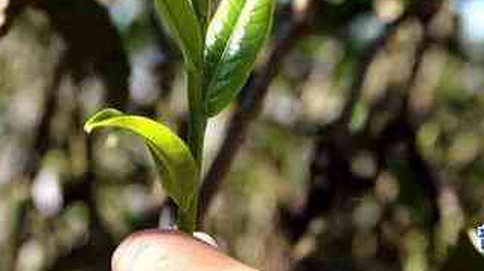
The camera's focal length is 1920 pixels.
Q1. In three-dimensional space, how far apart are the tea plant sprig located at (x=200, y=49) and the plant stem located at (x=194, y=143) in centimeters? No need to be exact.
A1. 2

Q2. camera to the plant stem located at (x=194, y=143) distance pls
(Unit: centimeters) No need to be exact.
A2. 40

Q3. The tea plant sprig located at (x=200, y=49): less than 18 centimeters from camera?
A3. no

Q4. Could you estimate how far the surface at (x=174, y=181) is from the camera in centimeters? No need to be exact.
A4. 39

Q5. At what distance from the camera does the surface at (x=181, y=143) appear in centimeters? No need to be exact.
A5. 39

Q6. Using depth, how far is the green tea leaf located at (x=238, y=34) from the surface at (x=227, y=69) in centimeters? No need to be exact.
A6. 1

